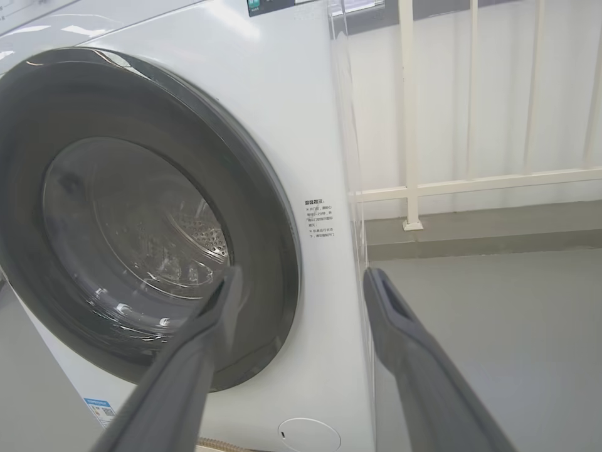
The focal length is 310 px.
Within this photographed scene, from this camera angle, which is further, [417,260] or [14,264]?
[417,260]

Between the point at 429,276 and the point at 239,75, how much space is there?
907 millimetres

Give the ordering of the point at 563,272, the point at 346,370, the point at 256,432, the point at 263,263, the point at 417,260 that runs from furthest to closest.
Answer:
the point at 417,260, the point at 563,272, the point at 256,432, the point at 346,370, the point at 263,263

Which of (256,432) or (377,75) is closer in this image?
(256,432)

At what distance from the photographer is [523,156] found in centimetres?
105.3

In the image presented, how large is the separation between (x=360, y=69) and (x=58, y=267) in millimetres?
982

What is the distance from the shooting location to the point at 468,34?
3.081 feet

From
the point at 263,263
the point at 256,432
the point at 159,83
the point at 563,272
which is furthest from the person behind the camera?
the point at 563,272

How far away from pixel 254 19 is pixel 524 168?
3.661ft

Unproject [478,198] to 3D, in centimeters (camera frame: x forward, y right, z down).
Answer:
(119.0, 67.3, -10.3)

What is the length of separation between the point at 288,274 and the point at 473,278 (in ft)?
2.73

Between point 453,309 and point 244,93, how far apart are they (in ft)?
2.65

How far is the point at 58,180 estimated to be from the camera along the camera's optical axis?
0.41m

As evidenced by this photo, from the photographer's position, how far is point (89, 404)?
1.918ft

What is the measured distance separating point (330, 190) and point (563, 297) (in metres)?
0.84

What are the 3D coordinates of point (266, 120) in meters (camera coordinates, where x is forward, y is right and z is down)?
(0.312, -0.035, -0.106)

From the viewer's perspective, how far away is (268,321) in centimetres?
37.5

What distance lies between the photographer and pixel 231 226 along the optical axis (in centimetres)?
34.8

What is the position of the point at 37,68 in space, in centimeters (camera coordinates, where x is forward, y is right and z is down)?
(30.1, -27.1, -16.2)

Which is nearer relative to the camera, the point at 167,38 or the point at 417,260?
the point at 167,38

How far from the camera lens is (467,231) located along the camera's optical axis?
3.600 feet

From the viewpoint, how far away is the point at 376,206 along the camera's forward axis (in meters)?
1.23

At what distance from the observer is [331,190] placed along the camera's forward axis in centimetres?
32.8
